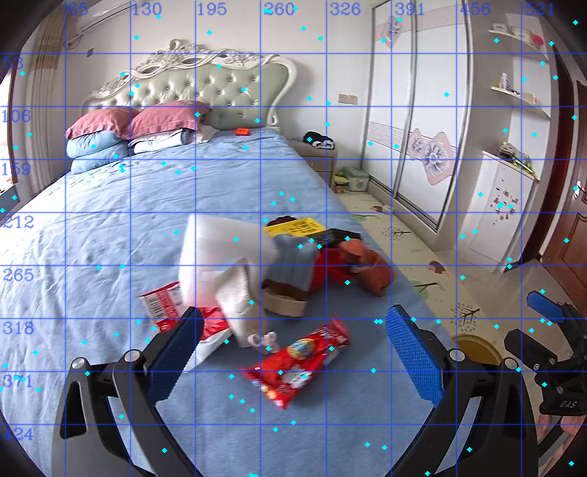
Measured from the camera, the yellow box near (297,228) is 34.2 cm away.
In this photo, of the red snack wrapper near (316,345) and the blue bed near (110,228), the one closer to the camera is the red snack wrapper.
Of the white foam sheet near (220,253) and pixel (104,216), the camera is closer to the white foam sheet near (220,253).
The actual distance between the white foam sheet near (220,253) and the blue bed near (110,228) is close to 41.8 cm.
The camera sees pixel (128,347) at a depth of 18.0 cm.
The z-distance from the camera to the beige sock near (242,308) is 18.9 cm.
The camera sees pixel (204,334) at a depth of 18.9 cm.
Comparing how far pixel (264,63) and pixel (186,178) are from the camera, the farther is pixel (264,63).
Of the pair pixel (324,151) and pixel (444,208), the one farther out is pixel (324,151).
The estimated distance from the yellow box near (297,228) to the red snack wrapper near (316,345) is 19.3 cm.
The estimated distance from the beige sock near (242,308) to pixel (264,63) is 200.8 cm.
